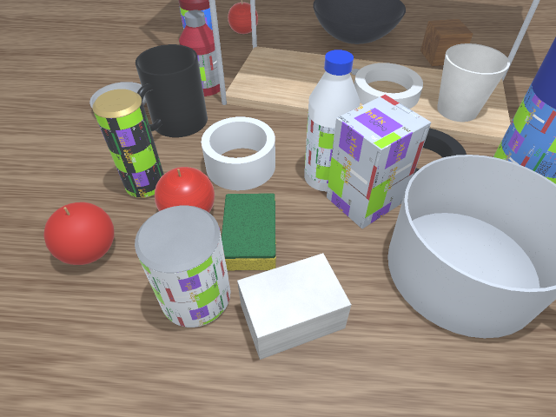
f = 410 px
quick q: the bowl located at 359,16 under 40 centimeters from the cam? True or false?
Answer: False
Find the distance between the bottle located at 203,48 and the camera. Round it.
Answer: 63 centimeters
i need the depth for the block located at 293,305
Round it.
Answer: 37 centimeters
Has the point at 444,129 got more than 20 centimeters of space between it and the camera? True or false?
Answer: True
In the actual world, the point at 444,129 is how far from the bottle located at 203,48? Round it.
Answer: 39 centimeters
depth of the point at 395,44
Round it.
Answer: 81 centimeters
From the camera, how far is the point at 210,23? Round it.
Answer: 75 centimeters
